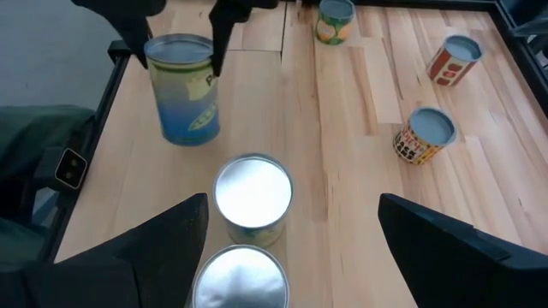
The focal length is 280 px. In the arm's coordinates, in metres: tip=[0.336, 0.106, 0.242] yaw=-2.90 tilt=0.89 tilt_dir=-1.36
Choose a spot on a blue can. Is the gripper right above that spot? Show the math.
Blue can: pixel (185, 88)
Spot straight below the gripper: (275, 279)
Gap right in the image ≈ -0.090 m
Gap up in the image ≈ 0.147 m
Image right, in the arm's axes = (cos(yaw), sin(yaw)) = (cos(-2.90), sin(-2.90)) = (-0.971, -0.239)
Image up, in the arm's axes = (-sin(yaw), cos(yaw)) = (0.239, -0.971)
Move = gap right · image right + gap up · image up = -0.090 · (-0.971, -0.239) + 0.147 · (0.239, -0.971) = (0.123, -0.121) m
Goal = tip + move = (0.336, 0.106) + (0.123, -0.121) = (0.459, -0.015) m
Length of the move = √(0.123² + (-0.121)²) = 0.173 m
Lined up (within 0.02 m)? 0.173 ≥ 0.02, so no
